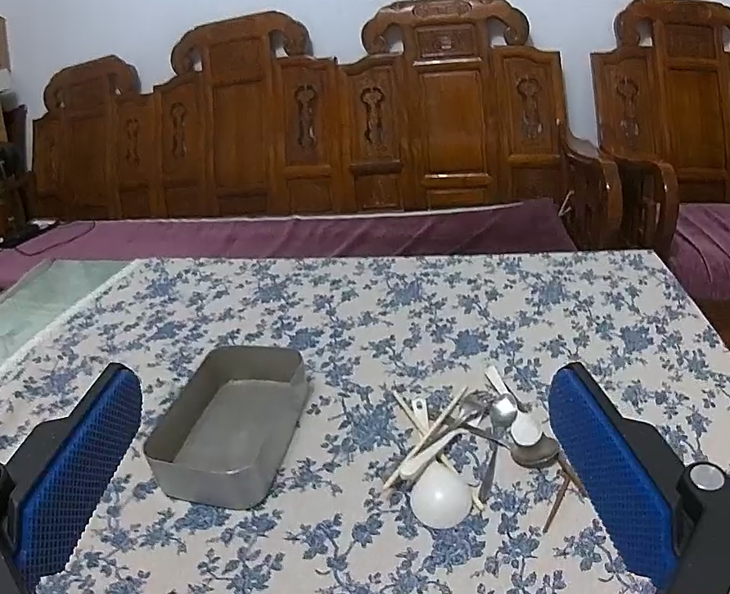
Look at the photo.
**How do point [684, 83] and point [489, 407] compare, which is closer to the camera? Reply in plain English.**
The closer one is point [489, 407].

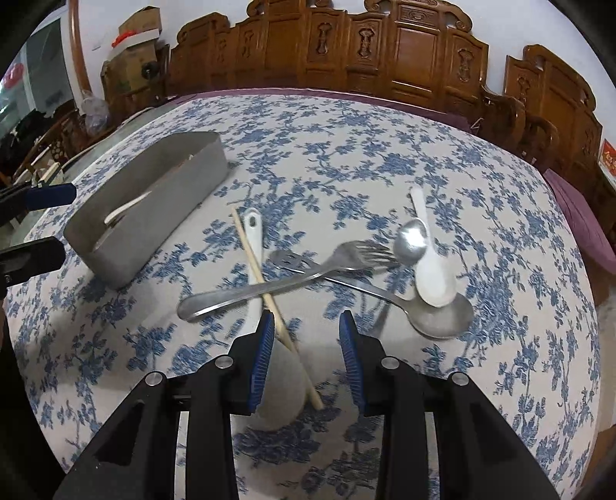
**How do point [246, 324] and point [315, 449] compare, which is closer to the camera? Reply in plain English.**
The closer one is point [315, 449].

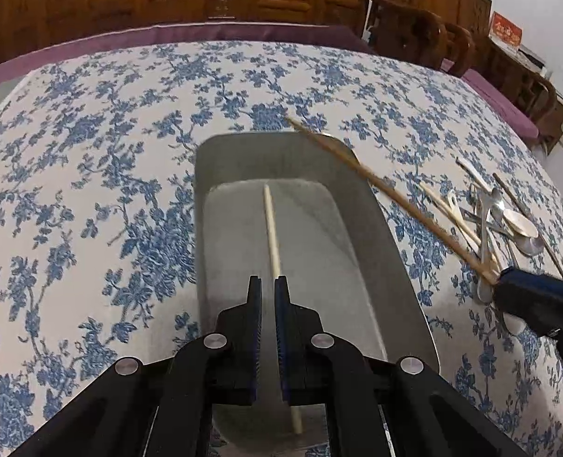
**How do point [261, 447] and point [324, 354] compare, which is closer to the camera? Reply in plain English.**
The closer one is point [324, 354].

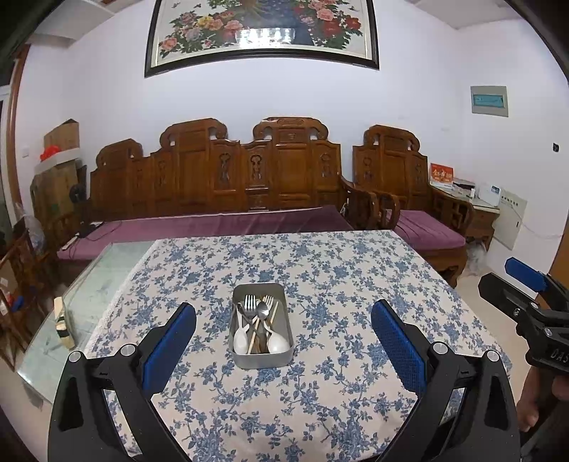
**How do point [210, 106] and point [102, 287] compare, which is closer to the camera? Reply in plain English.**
The closer one is point [102, 287].

